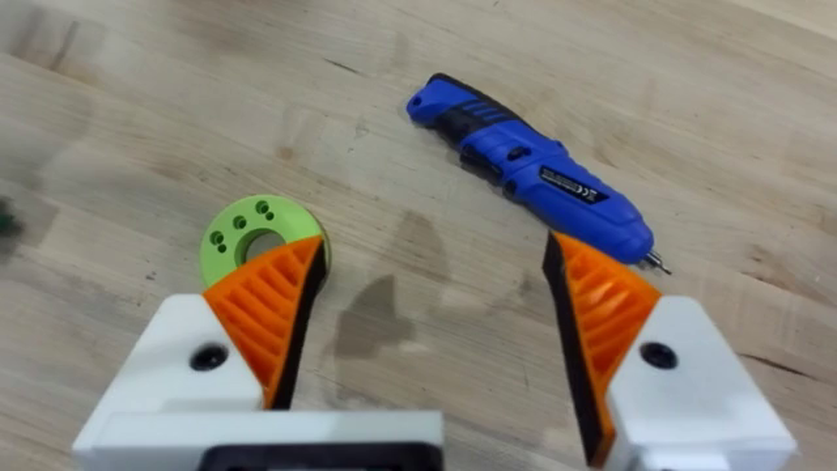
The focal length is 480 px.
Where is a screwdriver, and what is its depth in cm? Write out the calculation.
Position in the image: (531, 165)
Opposite edges: (525, 207), (565, 149)
Apparent size = √((565 - 525)² + (207 - 149)²) = 70 px
Physical size ≈ 4.4 cm
Depth = focal length × physical size / apparent size = 480 × 4.4 / 70 = 30.2 cm
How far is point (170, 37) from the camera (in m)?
0.356
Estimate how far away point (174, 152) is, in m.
0.341
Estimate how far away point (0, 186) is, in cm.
33.3
